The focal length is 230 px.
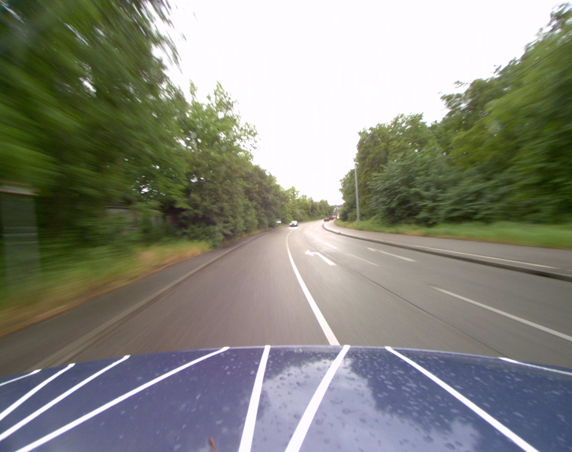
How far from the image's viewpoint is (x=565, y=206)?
40.4 ft

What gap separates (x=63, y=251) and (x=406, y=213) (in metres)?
24.0

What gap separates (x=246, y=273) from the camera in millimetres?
8105

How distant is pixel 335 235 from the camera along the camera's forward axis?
90.6 feet

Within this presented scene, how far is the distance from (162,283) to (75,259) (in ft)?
6.94

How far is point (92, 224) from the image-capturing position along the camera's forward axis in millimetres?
6294

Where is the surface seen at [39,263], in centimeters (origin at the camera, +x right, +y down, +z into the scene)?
(-556, 85, 485)

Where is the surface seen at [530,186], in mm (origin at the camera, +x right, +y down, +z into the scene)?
(13085, -2096, 13776)

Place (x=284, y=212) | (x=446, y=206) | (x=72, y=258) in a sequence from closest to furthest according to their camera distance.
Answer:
(x=72, y=258) → (x=446, y=206) → (x=284, y=212)

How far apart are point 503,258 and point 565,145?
26.9 ft

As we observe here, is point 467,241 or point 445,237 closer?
point 467,241

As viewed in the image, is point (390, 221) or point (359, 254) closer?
point (359, 254)

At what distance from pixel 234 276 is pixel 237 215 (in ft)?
41.0

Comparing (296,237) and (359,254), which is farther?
(296,237)

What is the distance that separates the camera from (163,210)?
53.2ft

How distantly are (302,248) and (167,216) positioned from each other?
33.2 feet

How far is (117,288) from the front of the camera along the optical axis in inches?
214

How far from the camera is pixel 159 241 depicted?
12.7m

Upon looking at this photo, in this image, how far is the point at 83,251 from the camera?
6016 mm

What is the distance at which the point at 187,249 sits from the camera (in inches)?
406

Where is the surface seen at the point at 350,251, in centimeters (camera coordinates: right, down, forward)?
(350, 142, 1327)

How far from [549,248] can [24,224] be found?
1596 centimetres

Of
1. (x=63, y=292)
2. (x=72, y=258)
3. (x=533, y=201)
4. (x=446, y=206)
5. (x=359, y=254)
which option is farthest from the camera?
(x=446, y=206)
